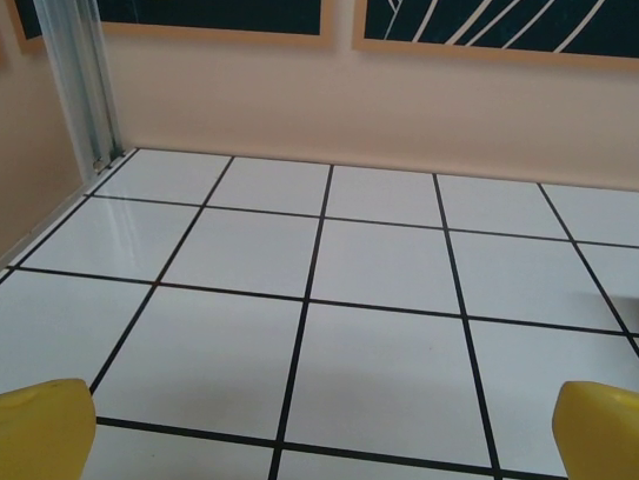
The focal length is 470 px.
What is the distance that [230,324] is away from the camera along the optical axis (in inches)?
10.96

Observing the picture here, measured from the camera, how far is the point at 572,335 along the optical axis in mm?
283

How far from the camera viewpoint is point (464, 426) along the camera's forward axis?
22.8 centimetres

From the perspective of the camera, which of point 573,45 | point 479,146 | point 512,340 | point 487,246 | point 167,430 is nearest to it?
point 167,430

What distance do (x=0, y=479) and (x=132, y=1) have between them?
46.9 cm

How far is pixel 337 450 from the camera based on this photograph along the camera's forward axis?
0.707ft

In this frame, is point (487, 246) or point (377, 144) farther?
point (377, 144)

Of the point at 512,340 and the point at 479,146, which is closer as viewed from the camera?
the point at 512,340

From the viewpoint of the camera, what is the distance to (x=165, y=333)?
0.270 m

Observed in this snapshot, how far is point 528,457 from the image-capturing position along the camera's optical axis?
0.217 meters

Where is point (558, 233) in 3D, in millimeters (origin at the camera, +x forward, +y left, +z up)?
(375, -193, 5)

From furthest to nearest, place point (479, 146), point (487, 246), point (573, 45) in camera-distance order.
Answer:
point (479, 146) > point (573, 45) > point (487, 246)

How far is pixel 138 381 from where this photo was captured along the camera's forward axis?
9.49 inches

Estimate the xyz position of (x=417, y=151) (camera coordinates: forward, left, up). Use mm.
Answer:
(486, -102, 93)

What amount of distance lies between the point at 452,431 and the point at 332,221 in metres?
0.193

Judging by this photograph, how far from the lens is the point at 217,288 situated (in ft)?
0.997

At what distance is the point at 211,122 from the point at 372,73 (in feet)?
0.579

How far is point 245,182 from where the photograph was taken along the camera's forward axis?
1.386 feet

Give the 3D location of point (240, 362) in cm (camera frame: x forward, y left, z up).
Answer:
(25.4, 4.3, -6.7)

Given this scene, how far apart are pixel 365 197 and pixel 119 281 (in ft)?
0.698

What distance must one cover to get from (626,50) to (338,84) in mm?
261

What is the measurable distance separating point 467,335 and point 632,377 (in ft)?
0.295

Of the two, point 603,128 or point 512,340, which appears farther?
point 603,128
